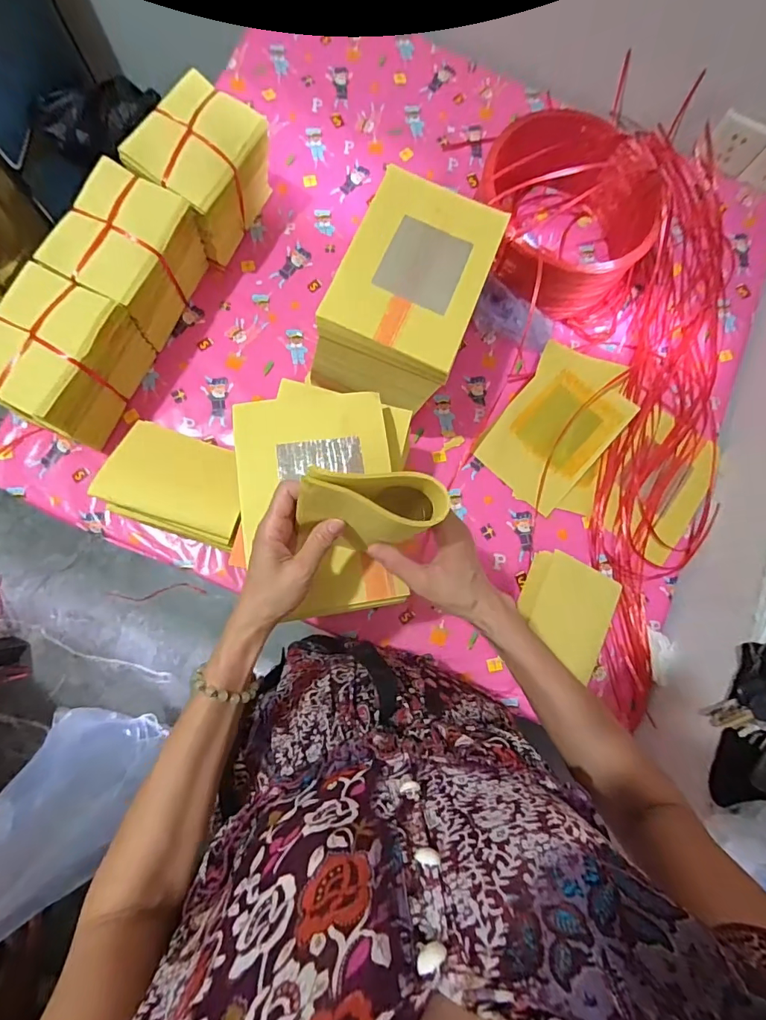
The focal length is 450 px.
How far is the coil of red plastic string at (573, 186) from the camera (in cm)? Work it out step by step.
Edge pixels: (569, 109), (569, 326)
True size ≈ 34.0 cm
Size in the image = 326 - 109 = 217 px
Depth = focal length * true size / size in the image = 450 * 34.0 / 217 = 70.5 cm
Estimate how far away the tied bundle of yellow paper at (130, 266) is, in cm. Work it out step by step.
Edge pixels: (59, 222), (185, 311)
True size ≈ 21.2 cm
Size in the image = sqrt((185 - 59)^2 + (311 - 222)^2) = 154 px
Depth = focal length * true size / size in the image = 450 * 21.2 / 154 = 61.9 cm
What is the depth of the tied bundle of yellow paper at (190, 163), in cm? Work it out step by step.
Edge pixels: (149, 114), (259, 215)
True size ≈ 21.6 cm
Size in the image = sqrt((259 - 149)^2 + (215 - 114)^2) = 149 px
Depth = focal length * true size / size in the image = 450 * 21.6 / 149 = 65.2 cm
